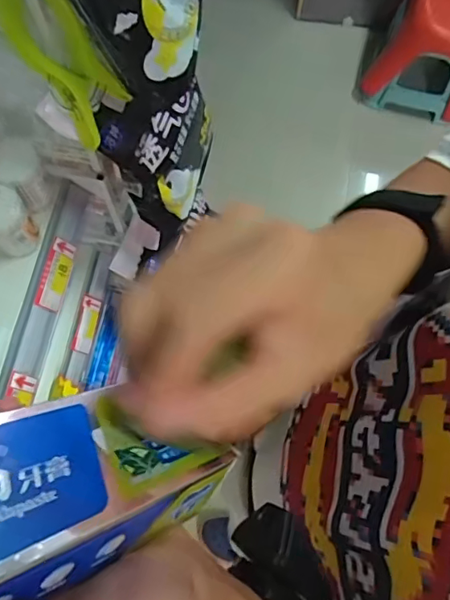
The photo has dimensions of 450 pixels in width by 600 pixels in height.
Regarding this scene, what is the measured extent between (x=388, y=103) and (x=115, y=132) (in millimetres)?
1569

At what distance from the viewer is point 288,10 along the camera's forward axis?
2.079m

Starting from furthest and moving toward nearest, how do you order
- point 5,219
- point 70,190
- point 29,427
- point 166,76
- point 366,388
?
point 70,190 → point 5,219 → point 166,76 → point 366,388 → point 29,427

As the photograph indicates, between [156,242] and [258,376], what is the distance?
0.616 m

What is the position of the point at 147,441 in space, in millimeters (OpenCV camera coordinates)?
(-31, 56, 199)

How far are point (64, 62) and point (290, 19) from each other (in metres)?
1.956

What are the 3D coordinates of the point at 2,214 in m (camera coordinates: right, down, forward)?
(-0.242, -0.093, 0.553)

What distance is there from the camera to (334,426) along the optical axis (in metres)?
0.348

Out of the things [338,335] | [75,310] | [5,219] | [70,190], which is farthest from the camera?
[75,310]

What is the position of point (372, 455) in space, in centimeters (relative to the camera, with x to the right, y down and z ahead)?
(8.8, 9.3, 30.8)

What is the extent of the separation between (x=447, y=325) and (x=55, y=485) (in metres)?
0.222

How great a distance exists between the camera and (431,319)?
305 mm

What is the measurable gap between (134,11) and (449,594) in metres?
0.426

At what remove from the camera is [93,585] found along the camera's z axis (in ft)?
0.573

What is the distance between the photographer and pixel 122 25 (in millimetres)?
403

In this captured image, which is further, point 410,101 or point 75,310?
point 410,101

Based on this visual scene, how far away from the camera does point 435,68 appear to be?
1.701 m

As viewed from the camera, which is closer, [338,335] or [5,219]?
[338,335]

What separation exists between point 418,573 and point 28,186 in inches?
20.42

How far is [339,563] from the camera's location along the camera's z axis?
313 millimetres

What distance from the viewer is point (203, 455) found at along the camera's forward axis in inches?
8.13

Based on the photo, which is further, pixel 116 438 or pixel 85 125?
pixel 85 125

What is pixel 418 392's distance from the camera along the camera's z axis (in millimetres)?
296
